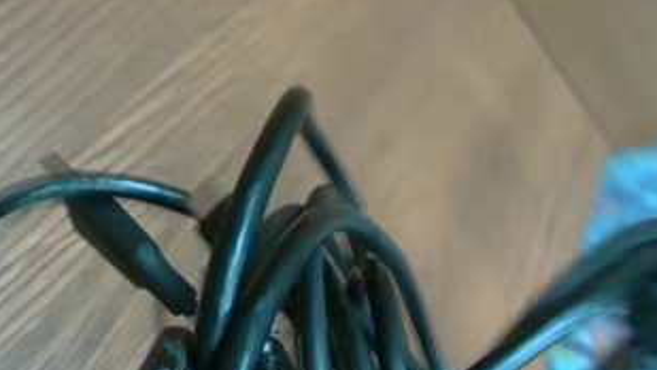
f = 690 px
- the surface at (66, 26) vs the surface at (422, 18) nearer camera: surface at (66, 26)
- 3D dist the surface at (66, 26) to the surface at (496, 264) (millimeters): 437
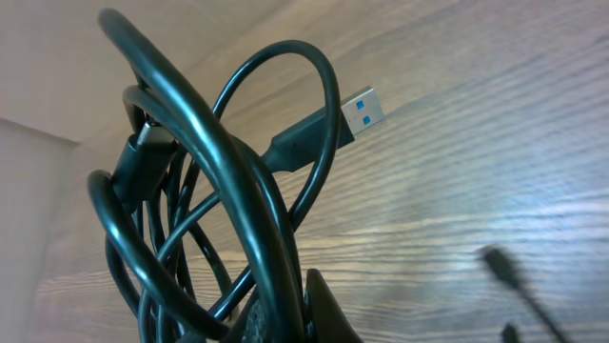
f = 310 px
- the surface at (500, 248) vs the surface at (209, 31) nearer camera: surface at (500, 248)
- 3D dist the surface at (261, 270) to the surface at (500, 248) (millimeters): 240
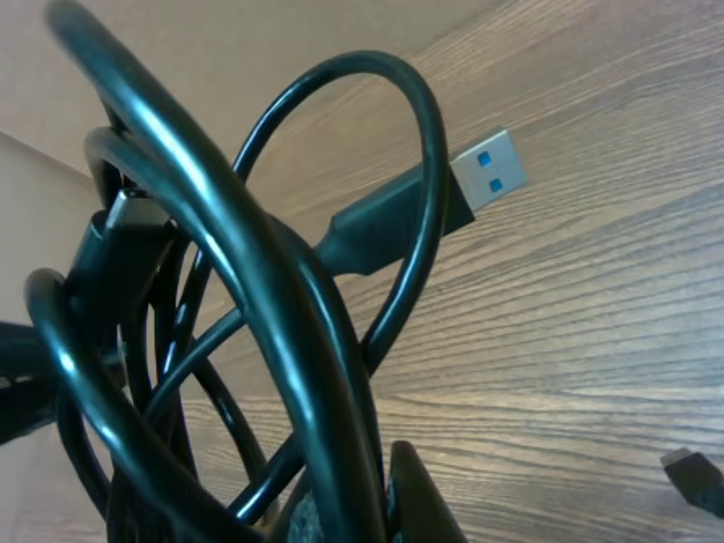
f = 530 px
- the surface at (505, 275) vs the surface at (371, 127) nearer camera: surface at (505, 275)
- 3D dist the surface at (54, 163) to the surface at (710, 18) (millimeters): 1024
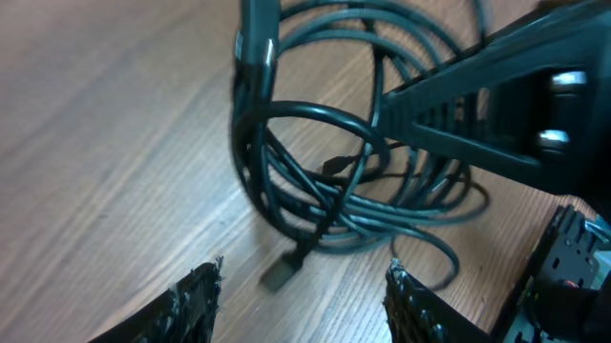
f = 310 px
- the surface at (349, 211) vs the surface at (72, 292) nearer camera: surface at (349, 211)
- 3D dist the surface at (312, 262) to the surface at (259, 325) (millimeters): 92
